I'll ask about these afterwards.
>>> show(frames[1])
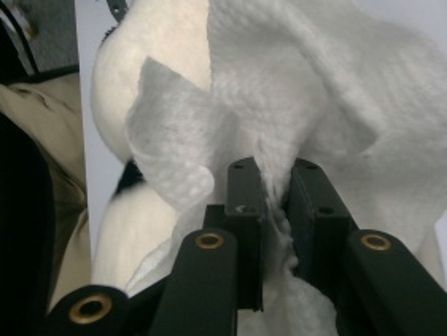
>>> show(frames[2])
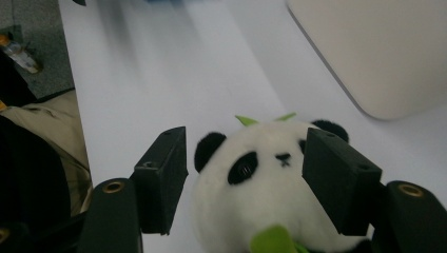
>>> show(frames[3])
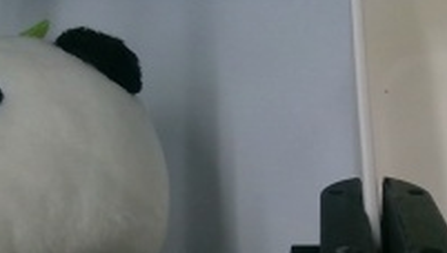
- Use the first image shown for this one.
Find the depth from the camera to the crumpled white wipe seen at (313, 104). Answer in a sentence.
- Along the camera's viewing axis, the crumpled white wipe seen at (313, 104) is 113 millimetres out.
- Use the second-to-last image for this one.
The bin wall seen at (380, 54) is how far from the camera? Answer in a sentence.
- The bin wall seen at (380, 54) lies at roughly 307 millimetres from the camera.
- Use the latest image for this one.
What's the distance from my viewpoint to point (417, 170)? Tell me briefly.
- The distance between the lens and point (417, 170) is 218 millimetres.
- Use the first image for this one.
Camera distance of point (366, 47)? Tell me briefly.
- Point (366, 47) is at a depth of 106 millimetres.
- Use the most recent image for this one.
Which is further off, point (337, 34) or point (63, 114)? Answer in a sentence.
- Between point (337, 34) and point (63, 114), the one lying at greater depth is point (337, 34).
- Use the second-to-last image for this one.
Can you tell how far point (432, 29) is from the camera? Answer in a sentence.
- Relative to the camera, point (432, 29) sits at a depth of 320 millimetres.
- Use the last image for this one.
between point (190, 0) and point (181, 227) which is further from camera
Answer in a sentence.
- Seen from the camera, of point (190, 0) and point (181, 227) the further one is point (190, 0).
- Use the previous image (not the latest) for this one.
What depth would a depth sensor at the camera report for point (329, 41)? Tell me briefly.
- The image puts point (329, 41) at a depth of 314 millimetres.
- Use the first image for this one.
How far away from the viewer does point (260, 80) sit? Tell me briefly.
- Point (260, 80) lies at roughly 119 millimetres from the camera.
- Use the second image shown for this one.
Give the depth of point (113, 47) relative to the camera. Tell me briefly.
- Point (113, 47) is at a depth of 320 millimetres.
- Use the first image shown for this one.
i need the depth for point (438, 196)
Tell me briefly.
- The image puts point (438, 196) at a depth of 116 millimetres.
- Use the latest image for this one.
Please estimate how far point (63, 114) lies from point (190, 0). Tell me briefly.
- The distance of point (63, 114) from point (190, 0) is about 139 millimetres.
